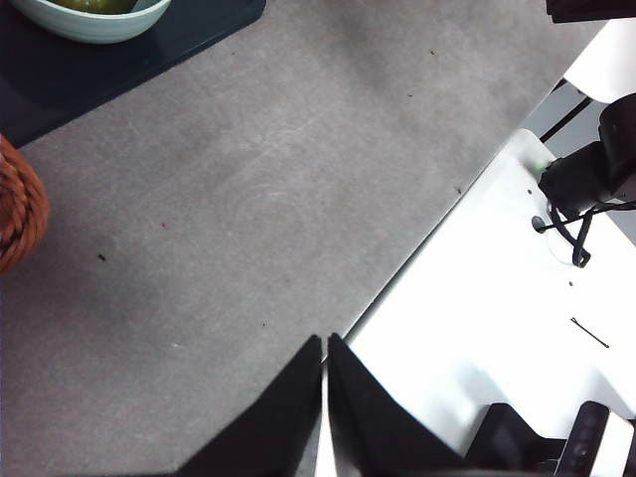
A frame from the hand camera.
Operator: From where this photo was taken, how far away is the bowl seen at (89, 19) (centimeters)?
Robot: About 28.3 centimetres.
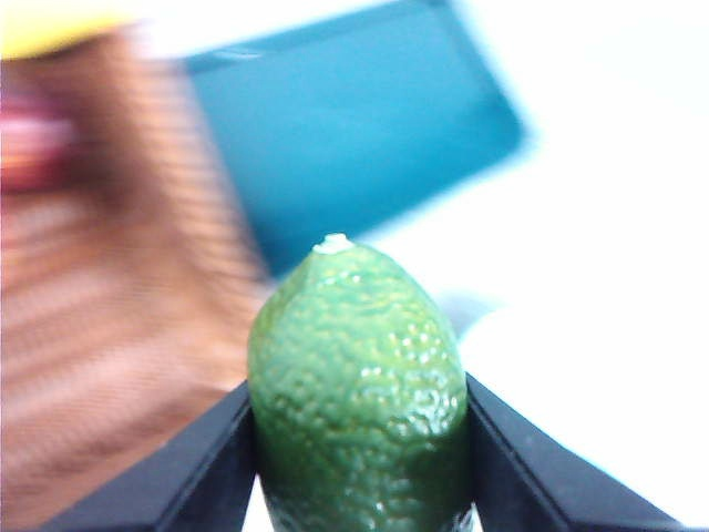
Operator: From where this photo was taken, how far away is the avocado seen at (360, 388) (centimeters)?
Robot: About 8.9 centimetres.
